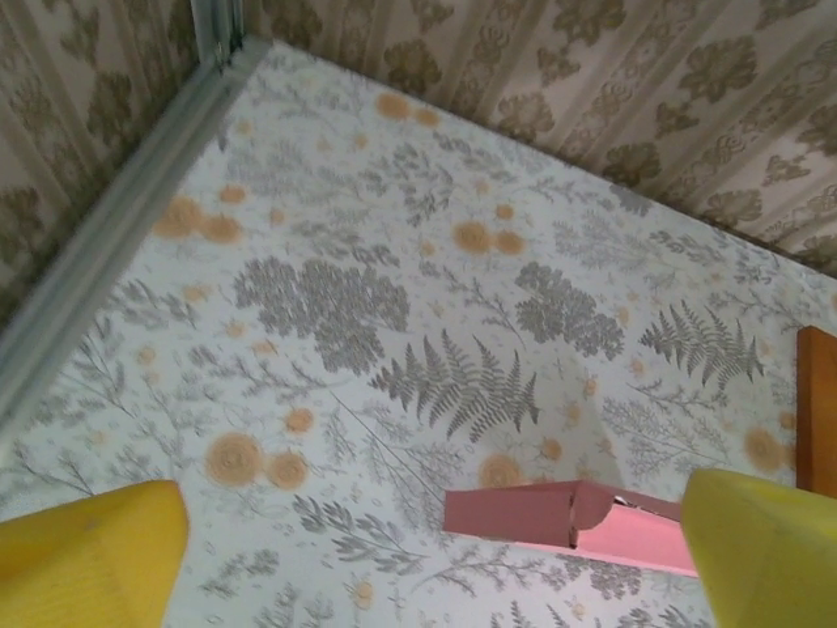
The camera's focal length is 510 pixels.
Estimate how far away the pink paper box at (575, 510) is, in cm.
25.5
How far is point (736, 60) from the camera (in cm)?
47.6
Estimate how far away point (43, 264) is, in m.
0.444
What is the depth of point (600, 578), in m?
0.420
